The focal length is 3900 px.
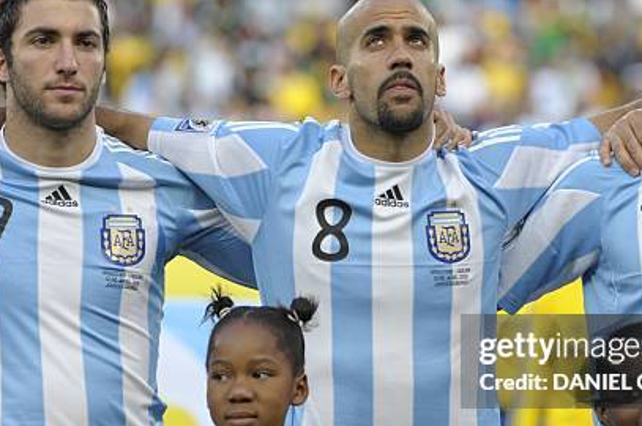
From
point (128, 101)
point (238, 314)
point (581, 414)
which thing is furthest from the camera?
point (128, 101)

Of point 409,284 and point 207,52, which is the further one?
point 207,52

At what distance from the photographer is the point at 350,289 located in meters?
11.1

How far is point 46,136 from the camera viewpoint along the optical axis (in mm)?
11312

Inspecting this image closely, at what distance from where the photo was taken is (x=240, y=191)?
1147 cm

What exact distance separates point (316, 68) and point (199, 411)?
22.7 metres

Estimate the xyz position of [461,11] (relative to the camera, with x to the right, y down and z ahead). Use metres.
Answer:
(1.44, -2.07, 40.13)

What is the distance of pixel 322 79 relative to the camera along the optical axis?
1476 inches

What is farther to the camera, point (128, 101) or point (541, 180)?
point (128, 101)

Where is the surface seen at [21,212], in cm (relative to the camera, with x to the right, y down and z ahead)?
(-86, 0, 1116)

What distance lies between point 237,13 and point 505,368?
93.1 ft

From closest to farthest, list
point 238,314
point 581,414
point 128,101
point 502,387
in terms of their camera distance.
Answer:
point 238,314 < point 502,387 < point 581,414 < point 128,101

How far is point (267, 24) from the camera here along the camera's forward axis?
39.3 m

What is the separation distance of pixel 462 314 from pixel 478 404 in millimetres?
260

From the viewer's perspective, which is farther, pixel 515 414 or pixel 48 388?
pixel 515 414

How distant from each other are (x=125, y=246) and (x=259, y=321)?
1193mm

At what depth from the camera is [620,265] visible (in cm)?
1119

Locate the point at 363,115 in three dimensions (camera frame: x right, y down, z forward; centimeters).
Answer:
(12, -28, 1136)

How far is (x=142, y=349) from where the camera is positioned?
11.2m

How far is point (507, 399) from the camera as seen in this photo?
1412 centimetres

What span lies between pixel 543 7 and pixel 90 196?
29767 millimetres

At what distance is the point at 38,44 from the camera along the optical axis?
11.2m

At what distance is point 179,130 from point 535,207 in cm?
110
